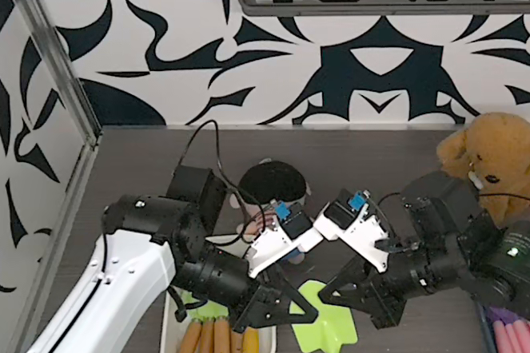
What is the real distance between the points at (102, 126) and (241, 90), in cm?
31.5
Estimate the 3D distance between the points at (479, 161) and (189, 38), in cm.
56.8
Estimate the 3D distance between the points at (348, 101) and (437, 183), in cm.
66.6
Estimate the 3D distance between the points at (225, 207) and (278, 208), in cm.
7.7
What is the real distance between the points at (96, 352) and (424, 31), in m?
0.83
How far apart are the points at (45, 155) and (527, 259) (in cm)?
92.6
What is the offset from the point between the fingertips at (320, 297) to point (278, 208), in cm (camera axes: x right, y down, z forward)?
-4.4, -10.8, -4.7
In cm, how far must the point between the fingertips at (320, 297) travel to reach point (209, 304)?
12.8
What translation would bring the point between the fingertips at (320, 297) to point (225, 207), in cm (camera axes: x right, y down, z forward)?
-11.1, -10.7, -0.9
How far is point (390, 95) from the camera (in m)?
1.22
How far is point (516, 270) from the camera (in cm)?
54.6
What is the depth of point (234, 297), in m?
0.67
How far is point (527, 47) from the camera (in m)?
1.14
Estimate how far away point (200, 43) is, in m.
1.11
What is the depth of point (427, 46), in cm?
114.9
